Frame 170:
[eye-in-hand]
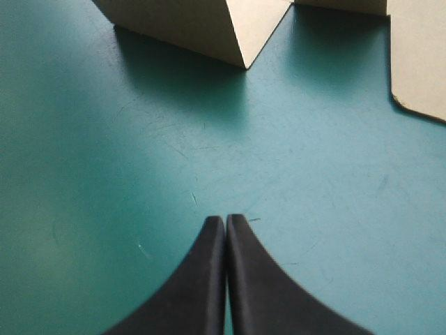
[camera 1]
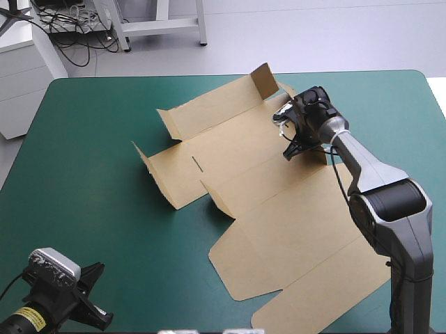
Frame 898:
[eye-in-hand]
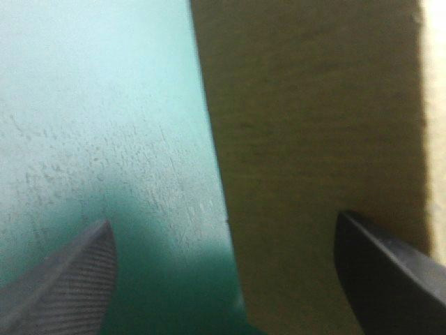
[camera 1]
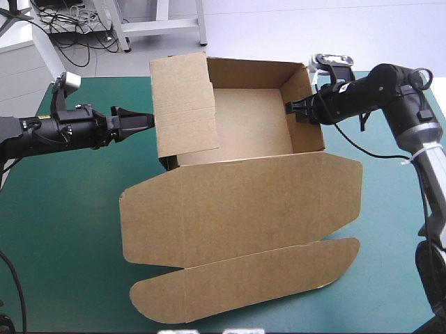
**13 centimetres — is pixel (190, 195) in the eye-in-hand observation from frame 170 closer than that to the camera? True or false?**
false

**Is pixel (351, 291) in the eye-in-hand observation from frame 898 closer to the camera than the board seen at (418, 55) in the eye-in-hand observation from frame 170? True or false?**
true

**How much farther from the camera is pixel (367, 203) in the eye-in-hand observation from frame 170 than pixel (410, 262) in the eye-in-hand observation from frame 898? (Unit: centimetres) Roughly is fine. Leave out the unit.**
18

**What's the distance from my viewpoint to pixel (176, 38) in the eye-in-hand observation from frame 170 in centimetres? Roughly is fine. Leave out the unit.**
36

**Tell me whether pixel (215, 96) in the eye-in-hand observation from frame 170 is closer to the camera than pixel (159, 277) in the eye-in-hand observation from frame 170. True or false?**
false

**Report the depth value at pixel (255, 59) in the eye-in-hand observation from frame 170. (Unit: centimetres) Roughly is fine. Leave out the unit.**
35

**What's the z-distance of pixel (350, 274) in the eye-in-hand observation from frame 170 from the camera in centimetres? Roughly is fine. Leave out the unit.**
24

